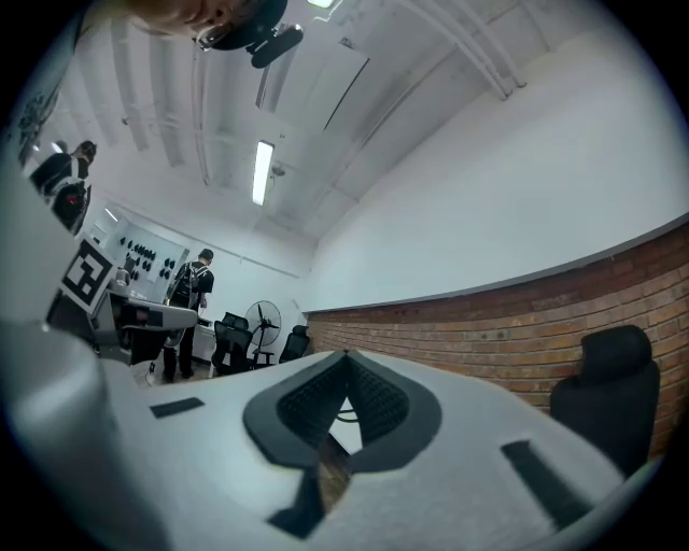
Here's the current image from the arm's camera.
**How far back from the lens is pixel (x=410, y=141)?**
1.39 meters

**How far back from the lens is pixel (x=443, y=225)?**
0.92 meters

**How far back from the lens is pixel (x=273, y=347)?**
2.68 meters

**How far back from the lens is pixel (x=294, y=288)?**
3.24 meters

